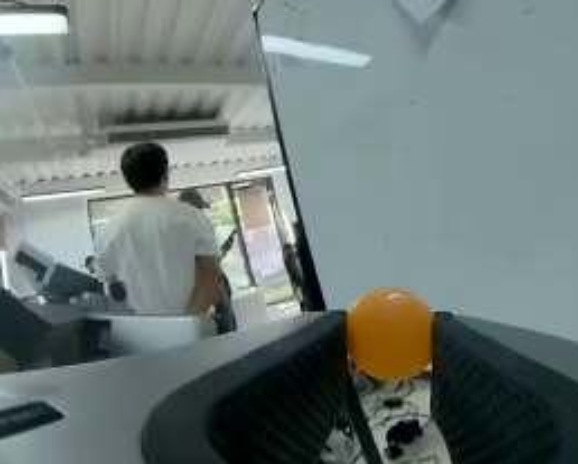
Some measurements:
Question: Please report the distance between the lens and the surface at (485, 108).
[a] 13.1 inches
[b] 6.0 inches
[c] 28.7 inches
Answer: a

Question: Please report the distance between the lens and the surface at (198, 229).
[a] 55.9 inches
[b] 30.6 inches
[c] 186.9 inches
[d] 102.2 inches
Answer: a

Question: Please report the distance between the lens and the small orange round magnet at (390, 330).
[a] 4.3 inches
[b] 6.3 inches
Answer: a

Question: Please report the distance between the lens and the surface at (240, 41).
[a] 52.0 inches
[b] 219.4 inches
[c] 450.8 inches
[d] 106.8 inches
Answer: d

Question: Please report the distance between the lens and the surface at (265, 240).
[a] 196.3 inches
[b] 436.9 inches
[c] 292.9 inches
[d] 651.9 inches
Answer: a

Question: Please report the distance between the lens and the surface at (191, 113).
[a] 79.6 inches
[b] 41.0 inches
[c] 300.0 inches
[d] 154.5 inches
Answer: d

